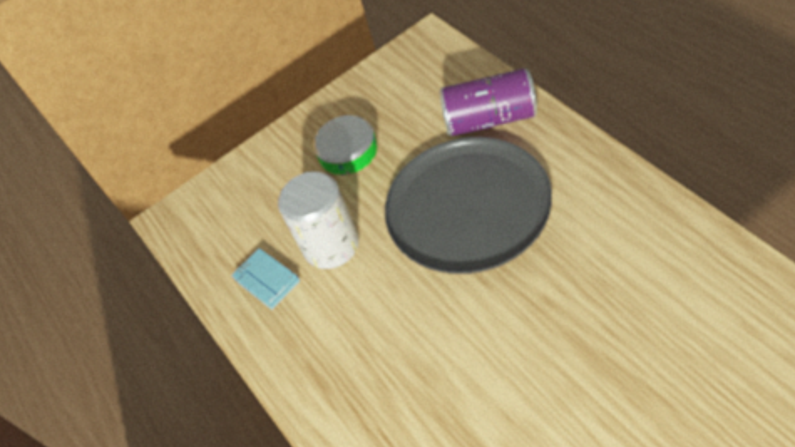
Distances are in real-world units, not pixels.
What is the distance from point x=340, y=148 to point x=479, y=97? 19.7 centimeters.
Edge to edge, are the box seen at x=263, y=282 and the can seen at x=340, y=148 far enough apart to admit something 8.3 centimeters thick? Yes.
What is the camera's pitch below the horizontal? 52 deg.
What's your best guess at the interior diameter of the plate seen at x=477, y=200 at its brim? 20.9 centimeters.
